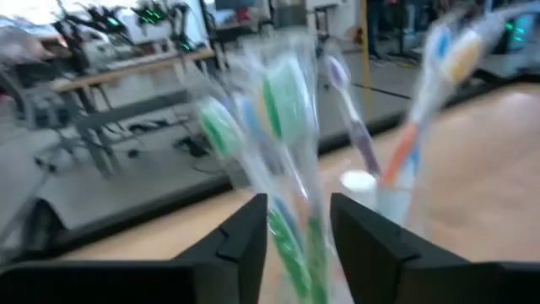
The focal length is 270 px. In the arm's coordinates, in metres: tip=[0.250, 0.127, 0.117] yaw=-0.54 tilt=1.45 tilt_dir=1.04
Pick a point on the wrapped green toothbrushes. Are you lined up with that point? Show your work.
Wrapped green toothbrushes: pixel (294, 236)
Spot straight below the gripper: (302, 272)
Offset right in the picture ≈ -0.002 m
Offset up in the picture ≈ 0.011 m
Picture right, in the arm's axes = (cos(yaw), sin(yaw)) = (cos(-0.54), sin(-0.54)) = (0.858, -0.514)
Picture up, in the arm's axes = (-sin(yaw), cos(yaw)) = (0.514, 0.858)
Move = offset right × picture right + offset up × picture up = -0.002 × (0.858, -0.514) + 0.011 × (0.514, 0.858) = (0.004, 0.010) m
Target = tip + move = (0.250, 0.127) + (0.004, 0.010) = (0.254, 0.137) m
Length of the move = √(0.004² + 0.010²) = 0.011 m
Lined up (within 0.02 m)? 0.011 < 0.02, so yes
